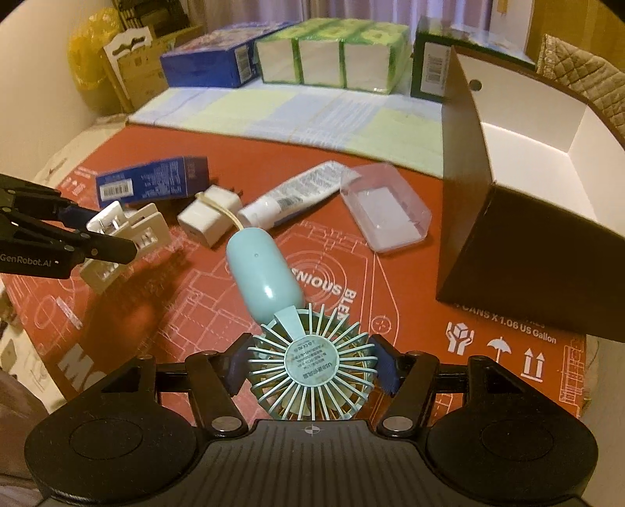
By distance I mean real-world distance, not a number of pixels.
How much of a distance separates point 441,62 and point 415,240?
332 millimetres

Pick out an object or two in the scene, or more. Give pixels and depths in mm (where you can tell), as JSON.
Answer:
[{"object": "clear lidded case", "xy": [385, 213]}, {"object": "mint handheld fan", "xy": [289, 312], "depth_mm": 135}, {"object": "brown box", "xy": [508, 218], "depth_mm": 128}]

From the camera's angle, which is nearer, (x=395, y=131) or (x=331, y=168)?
(x=331, y=168)

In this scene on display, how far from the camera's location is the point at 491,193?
0.398 ft

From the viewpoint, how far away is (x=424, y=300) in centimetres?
21.7

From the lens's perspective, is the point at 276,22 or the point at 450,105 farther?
the point at 276,22

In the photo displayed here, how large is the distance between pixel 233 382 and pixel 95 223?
186mm

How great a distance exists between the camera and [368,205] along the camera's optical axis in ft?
0.875

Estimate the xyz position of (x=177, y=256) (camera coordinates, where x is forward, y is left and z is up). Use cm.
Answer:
(25.9, 12.7, 1.3)

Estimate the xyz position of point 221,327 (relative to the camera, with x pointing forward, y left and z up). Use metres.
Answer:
(0.216, 0.069, -0.044)

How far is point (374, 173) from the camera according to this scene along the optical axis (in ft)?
0.915

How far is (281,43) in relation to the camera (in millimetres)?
394

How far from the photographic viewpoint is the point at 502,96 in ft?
1.014

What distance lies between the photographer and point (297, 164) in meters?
0.324

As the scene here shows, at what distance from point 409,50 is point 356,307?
0.528 meters

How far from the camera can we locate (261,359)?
4.84 inches

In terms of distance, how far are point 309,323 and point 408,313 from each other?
0.109 m

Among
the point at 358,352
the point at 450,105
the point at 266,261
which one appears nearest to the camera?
the point at 358,352
